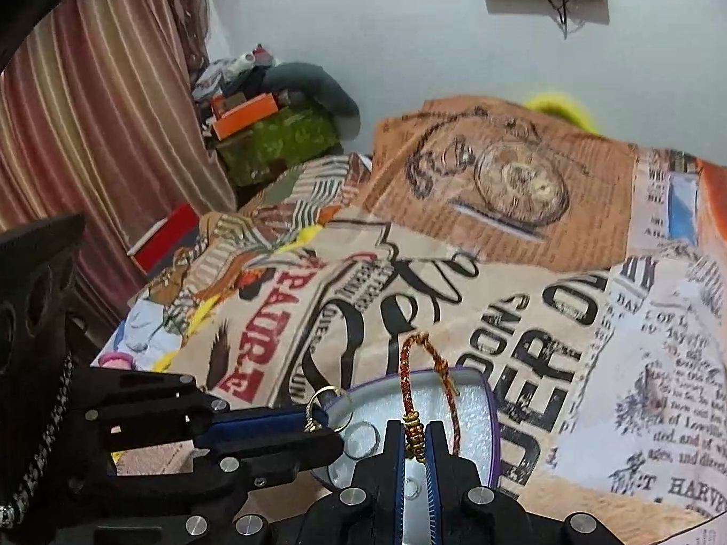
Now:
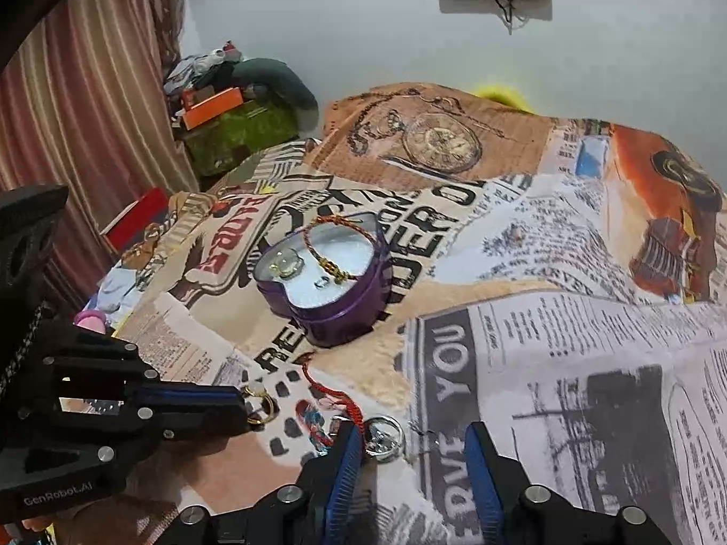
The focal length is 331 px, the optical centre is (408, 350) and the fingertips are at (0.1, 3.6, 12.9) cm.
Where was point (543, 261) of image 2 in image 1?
[690, 461]
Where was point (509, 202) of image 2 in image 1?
[633, 314]
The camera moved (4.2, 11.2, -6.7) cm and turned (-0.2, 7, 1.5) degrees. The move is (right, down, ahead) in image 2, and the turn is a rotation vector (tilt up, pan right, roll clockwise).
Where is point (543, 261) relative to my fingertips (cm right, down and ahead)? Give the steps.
Same point in image 1: (690, 461)
Lens distortion: too large to triangulate
Depth by eye ≈ 20.0 cm
Right of the camera ≈ 9.0 cm
Down from the camera ≈ -5.9 cm
Offset = (right, down, depth) − fingertips = (9.0, -5.9, 20.0) − (0.1, 3.6, 12.9) = (8.9, -9.5, 7.1) cm
Between the fingers? no
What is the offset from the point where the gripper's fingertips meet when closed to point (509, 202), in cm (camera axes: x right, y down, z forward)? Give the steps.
Same point in image 1: (633, 314)
Lens distortion: too large to triangulate
Depth by eye ≈ 28.8 cm
Right of the camera ≈ 9.9 cm
Down from the camera ≈ -14.4 cm
Offset = (right, down, depth) − fingertips = (9.9, -14.4, 28.8) − (0.1, 3.6, 12.9) = (9.8, -18.0, 15.9) cm
Between the fingers? no
